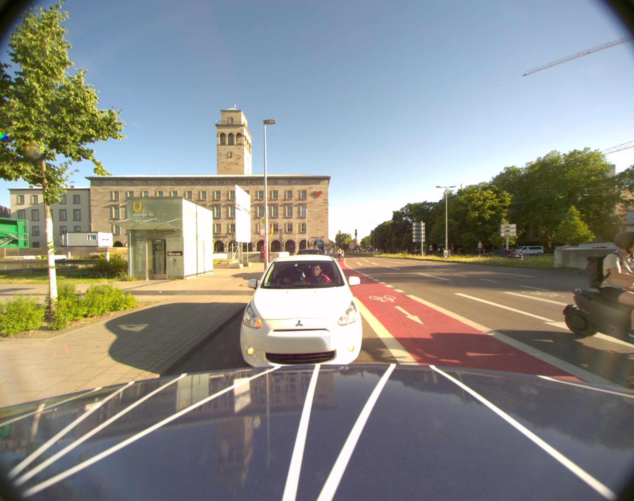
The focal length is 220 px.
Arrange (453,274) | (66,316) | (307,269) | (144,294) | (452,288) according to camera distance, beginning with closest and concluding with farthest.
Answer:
(307,269), (66,316), (144,294), (452,288), (453,274)

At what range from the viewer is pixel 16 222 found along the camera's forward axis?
154ft

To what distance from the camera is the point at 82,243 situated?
44272 millimetres

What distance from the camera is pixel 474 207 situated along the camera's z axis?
171 ft

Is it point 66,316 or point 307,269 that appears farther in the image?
point 66,316

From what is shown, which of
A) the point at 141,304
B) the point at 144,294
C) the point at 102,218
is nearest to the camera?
the point at 141,304

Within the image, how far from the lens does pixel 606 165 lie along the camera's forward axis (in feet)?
166

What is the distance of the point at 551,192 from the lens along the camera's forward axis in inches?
2014

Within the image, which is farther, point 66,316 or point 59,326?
point 66,316

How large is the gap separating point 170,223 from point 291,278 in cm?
971

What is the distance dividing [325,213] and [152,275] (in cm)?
4687

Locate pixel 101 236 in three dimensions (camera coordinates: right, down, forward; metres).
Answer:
(-43.56, -3.21, 44.79)

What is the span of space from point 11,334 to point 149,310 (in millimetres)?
2435

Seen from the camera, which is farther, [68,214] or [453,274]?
[68,214]

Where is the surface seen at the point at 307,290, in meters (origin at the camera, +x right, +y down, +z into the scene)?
(-0.22, 0.75, 4.48)

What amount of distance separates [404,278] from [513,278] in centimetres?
507

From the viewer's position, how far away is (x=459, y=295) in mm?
7749

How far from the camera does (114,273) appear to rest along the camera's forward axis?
45.8 feet

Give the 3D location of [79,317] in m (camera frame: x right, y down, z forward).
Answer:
(-5.07, 1.36, 4.72)

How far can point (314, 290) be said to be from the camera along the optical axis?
4.37 m

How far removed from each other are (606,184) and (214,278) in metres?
80.8

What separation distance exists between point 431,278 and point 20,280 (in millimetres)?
20870

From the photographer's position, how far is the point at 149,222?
1114cm
